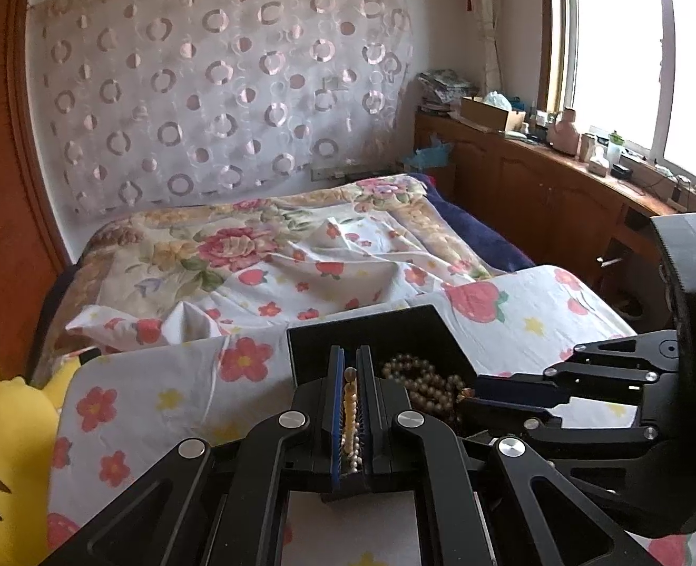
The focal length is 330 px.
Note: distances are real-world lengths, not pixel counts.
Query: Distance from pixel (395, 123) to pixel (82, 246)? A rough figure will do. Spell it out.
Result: Seven feet.
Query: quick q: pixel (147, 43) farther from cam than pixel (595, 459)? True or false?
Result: True.
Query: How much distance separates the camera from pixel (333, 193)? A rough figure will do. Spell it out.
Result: Four feet.
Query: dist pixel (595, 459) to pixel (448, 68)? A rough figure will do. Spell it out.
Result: Eight feet.
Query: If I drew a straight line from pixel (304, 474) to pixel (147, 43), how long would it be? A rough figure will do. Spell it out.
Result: Seven feet.
